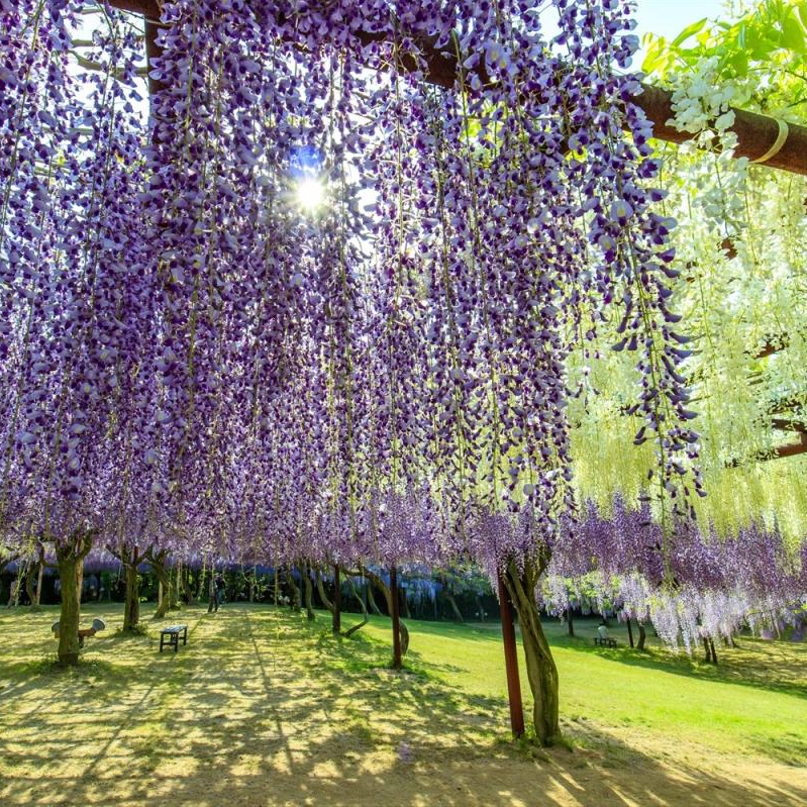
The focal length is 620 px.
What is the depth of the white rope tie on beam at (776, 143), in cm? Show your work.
Opposite edges: (784, 121), (758, 164)
Physical span ≈ 23.1 cm
Span in pixels = √((784 − 758)² + (164 − 121)²) = 50 px
Distance from the camera = focal length × physical span ÷ span in pixels = 620 × 23.1 ÷ 50 = 286.4 cm
